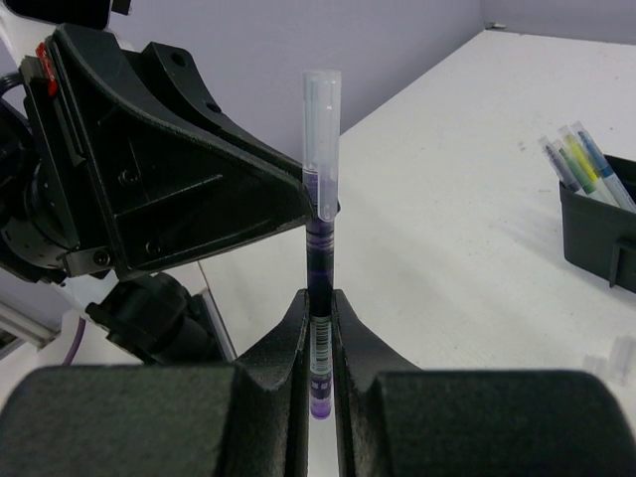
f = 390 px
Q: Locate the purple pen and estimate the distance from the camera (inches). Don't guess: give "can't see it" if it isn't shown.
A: (320, 199), 4.8 inches
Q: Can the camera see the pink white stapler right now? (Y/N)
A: N
